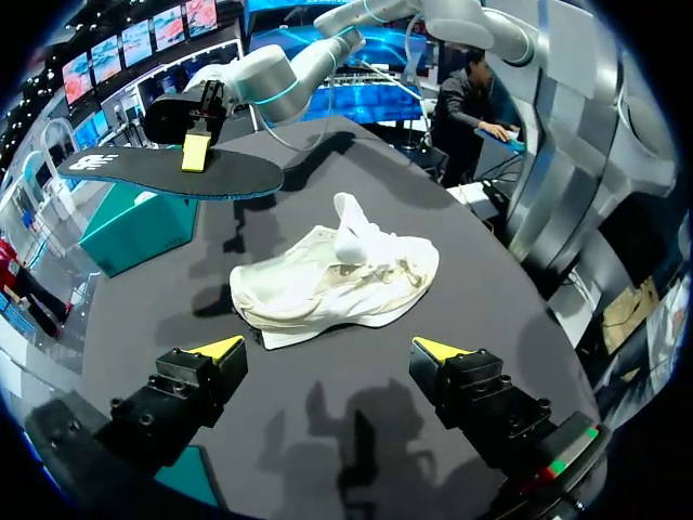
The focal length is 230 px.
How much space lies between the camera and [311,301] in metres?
0.237

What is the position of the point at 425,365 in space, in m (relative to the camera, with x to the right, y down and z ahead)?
(0.038, 0.048, 0.090)

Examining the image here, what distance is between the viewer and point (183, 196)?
0.148 meters

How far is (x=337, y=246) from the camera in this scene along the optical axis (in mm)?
205

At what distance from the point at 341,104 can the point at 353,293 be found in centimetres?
251.6

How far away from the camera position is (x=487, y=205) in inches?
31.99

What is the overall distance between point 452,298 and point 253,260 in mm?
339

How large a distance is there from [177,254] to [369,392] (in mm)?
458

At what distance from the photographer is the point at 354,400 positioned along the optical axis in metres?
0.243

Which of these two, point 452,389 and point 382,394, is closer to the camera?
point 452,389

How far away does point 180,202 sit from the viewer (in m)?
0.403

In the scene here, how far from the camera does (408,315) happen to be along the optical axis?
0.312 metres

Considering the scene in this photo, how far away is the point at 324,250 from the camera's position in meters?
0.269

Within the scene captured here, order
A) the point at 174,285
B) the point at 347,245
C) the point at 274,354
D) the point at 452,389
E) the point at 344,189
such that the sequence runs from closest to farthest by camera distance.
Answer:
the point at 452,389, the point at 347,245, the point at 274,354, the point at 174,285, the point at 344,189

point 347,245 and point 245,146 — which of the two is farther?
point 245,146

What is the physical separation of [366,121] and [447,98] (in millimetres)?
1408

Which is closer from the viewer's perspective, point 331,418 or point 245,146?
point 331,418

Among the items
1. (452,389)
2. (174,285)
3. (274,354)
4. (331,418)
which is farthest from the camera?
(174,285)

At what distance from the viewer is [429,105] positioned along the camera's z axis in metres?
1.375

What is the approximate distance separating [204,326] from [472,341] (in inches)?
16.11

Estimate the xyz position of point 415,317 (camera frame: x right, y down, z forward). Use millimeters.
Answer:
(109, 84, 309)

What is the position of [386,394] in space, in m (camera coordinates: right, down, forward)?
(0.058, 0.168, 0.245)

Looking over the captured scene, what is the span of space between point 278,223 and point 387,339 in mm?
301
